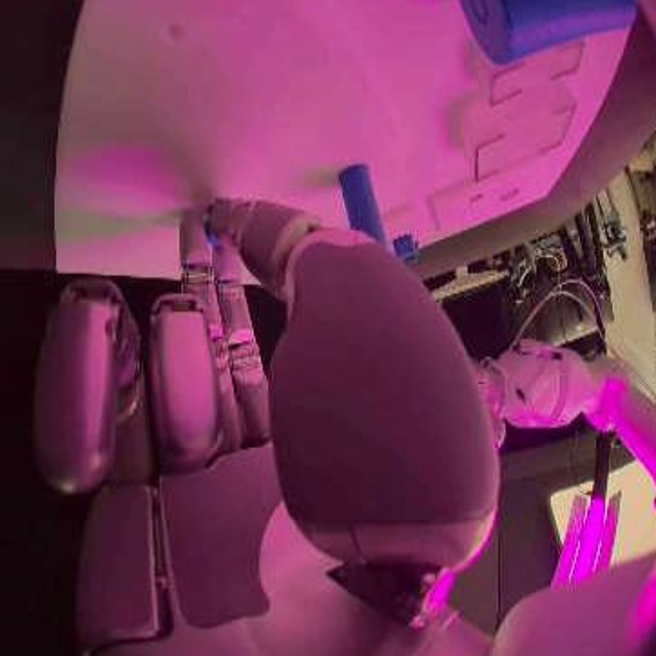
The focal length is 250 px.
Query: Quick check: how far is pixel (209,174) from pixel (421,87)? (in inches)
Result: It's about 4.4 in.
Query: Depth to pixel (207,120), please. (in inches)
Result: Its depth is about 3.0 in.
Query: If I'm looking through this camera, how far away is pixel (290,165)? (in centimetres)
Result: Close to 12.1 cm.
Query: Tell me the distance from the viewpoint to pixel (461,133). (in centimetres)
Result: The camera is 12.0 cm from pixel (461,133).
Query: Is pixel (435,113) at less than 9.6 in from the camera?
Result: Yes
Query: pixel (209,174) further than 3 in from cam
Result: Yes
